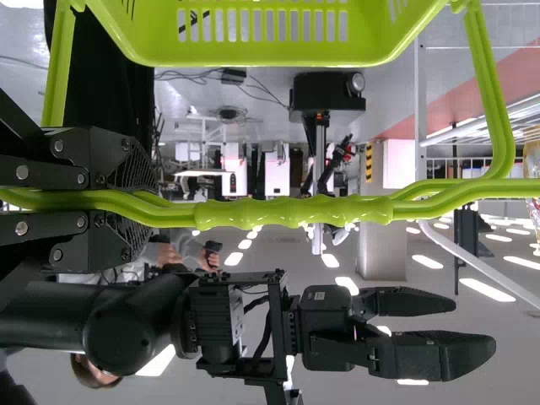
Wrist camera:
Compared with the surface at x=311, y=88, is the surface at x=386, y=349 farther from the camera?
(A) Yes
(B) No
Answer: B
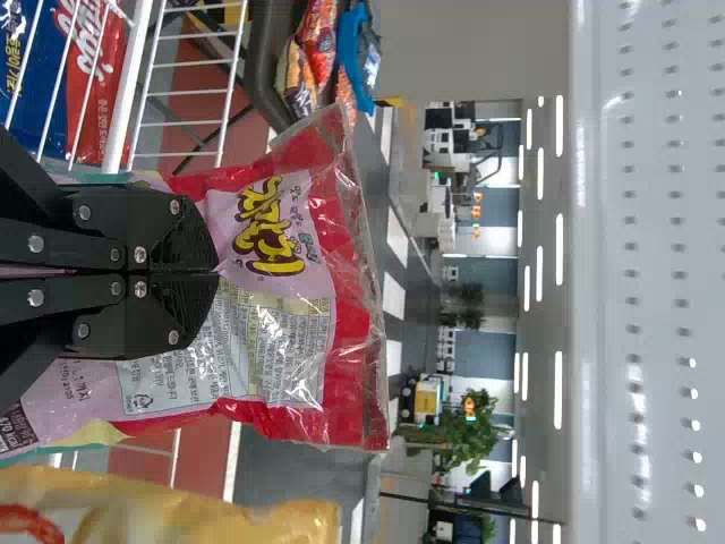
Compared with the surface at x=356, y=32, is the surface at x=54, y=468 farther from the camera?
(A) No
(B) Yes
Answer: A
